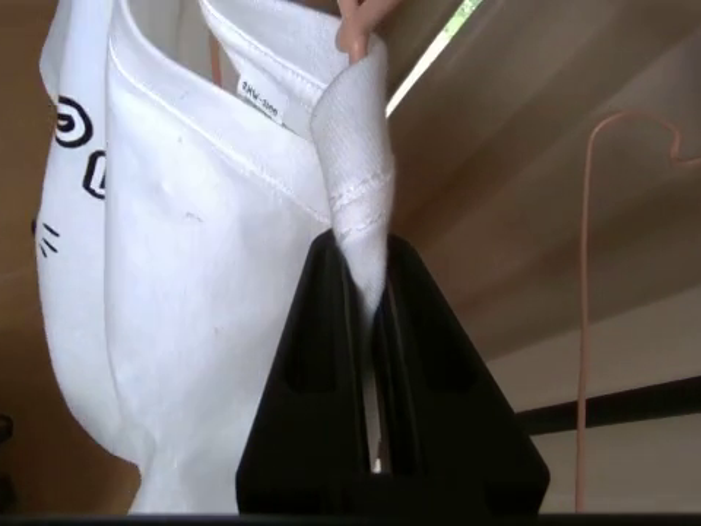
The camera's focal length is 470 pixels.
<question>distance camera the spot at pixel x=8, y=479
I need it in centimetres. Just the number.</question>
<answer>85.9</answer>
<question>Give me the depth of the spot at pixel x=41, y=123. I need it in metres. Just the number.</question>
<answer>1.174</answer>
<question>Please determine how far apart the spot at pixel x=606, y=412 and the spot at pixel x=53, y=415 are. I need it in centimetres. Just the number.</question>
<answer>104.4</answer>
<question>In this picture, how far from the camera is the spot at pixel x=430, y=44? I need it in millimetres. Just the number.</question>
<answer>632</answer>
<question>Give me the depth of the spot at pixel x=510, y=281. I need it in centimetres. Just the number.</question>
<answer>66.8</answer>
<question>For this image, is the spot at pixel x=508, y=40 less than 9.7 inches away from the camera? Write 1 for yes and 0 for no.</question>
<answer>0</answer>
